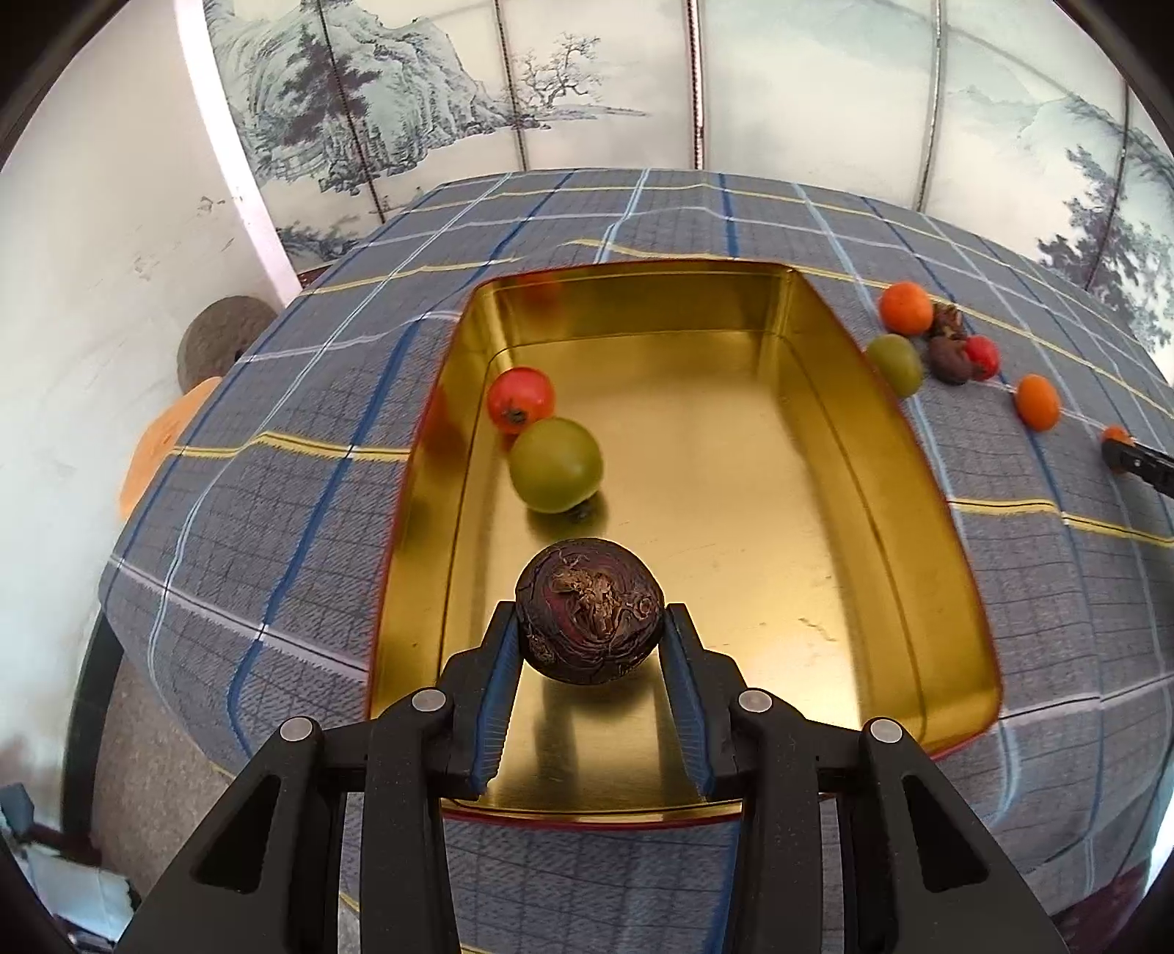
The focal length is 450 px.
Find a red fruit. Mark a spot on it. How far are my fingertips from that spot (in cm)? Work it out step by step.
Where the fingertips would meet: pixel (588, 614), depth ≈ 13.1 cm
Red fruit: pixel (519, 398), depth ≈ 18.8 cm
Ahead = object depth - fingertip depth = 18.8 - 13.1 = 5.7 cm
Right of the fingertips ≈ -2.9 cm
Down from the fingertips ≈ -7.6 cm
Distance = √(ahead² + right² + down²) = √(5.7² + (-2.9)² + (-7.6)²) = 9.9 cm
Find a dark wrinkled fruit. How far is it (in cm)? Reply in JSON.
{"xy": [589, 611], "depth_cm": 10.5}
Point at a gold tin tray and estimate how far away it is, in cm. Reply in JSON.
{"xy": [918, 470], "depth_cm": 12.6}
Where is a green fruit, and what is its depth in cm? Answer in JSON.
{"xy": [556, 464], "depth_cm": 16.3}
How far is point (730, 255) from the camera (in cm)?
30.9
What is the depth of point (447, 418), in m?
0.17
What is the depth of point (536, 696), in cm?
14.2
